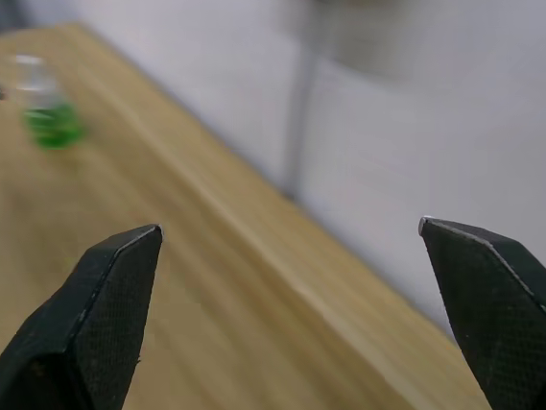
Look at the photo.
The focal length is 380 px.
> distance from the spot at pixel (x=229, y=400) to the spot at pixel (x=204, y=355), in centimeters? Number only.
2.8
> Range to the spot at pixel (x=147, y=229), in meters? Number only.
0.094
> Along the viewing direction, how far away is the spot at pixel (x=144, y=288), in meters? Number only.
0.089
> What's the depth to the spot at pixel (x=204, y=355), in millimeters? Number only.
212
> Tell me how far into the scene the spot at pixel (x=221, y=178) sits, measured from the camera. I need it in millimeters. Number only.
311
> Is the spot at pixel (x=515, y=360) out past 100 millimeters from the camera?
No.
